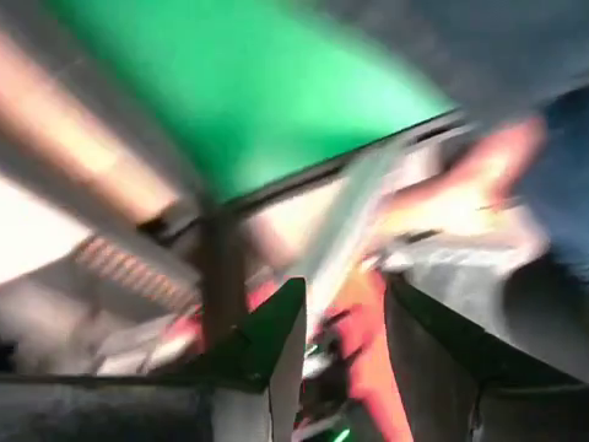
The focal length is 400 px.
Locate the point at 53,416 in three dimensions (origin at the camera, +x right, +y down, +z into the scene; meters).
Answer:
(-0.022, 0.018, 0.037)

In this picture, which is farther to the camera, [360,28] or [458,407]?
[360,28]

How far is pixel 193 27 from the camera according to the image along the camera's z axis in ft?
0.517

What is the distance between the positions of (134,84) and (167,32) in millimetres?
29

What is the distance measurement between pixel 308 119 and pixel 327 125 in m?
0.011

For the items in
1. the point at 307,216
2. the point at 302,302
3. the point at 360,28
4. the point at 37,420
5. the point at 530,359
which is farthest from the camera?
the point at 307,216

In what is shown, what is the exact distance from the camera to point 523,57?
19.0 cm

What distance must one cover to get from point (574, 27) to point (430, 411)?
0.195 metres

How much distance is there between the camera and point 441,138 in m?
0.224

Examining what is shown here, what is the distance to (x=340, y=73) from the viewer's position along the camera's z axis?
185 millimetres

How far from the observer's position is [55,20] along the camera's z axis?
5.75 inches

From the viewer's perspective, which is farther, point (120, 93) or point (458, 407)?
point (120, 93)

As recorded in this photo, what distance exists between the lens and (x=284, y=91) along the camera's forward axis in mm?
189

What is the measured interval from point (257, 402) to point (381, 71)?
172 millimetres

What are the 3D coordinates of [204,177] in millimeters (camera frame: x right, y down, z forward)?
(-51, -24, 224)

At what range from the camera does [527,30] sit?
179 millimetres

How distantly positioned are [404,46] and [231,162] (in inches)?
4.11

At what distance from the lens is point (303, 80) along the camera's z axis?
7.30 inches

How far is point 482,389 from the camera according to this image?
0.181ft

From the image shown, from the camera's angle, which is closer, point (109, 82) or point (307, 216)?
point (109, 82)

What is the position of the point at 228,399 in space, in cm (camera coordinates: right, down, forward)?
(-0.7, 1.8, 4.0)

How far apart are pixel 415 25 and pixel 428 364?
149 millimetres

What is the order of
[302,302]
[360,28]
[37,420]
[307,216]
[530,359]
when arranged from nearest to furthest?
[37,420] < [530,359] < [302,302] < [360,28] < [307,216]
